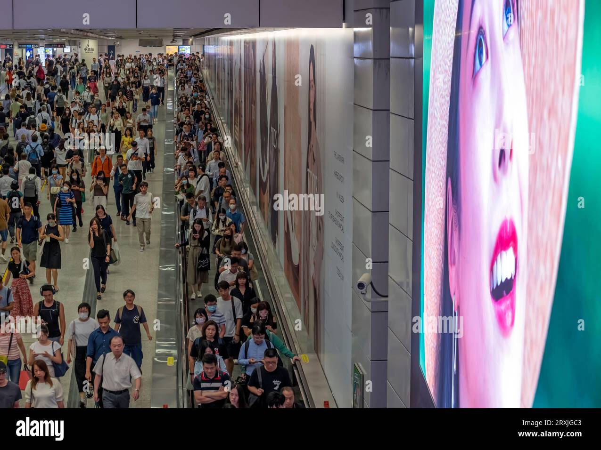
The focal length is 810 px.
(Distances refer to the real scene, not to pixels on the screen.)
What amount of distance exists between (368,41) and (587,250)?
187 inches

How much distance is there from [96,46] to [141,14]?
66.7 m

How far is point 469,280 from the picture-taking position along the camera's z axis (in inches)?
165

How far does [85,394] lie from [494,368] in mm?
6190

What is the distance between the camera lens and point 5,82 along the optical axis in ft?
124

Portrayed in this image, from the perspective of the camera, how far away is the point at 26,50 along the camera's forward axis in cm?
7014

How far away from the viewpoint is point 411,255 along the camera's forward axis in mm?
5861

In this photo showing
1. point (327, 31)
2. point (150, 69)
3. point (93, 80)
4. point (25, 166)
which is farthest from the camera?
point (150, 69)

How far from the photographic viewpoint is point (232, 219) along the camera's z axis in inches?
533

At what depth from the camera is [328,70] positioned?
9399 mm

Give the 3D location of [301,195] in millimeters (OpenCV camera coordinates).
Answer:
(20, -423, 11680)

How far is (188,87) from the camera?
33334mm

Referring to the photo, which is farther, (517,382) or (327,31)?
(327,31)

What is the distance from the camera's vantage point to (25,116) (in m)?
24.4

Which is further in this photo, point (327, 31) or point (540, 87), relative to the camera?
point (327, 31)

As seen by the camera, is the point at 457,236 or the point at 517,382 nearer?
the point at 517,382

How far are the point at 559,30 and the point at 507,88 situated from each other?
65 centimetres

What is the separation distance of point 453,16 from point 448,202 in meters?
1.03

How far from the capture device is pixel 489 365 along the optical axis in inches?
151

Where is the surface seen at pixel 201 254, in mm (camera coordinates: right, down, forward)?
(-1557, 463, 12794)

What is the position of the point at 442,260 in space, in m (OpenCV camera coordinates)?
(0.83, 0.20, 4.73)

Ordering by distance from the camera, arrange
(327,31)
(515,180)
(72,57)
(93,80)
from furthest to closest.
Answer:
(72,57) > (93,80) > (327,31) > (515,180)

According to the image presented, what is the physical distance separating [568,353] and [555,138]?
30.7 inches
